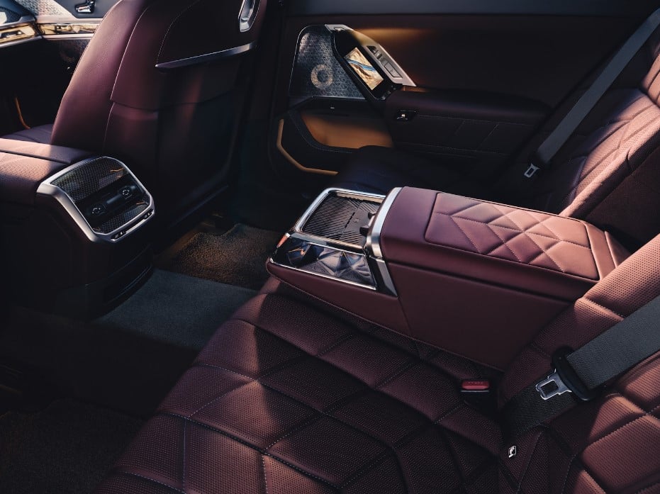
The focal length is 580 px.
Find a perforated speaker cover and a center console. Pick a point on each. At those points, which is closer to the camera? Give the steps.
Perforated speaker cover: at (320, 68), depth ≈ 156.5 cm
Center console: at (444, 266), depth ≈ 85.6 cm
Comparison: 85.6 < 156.5
Answer: center console
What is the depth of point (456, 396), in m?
0.874
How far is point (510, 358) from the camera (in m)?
0.869
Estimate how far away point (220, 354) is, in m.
0.875
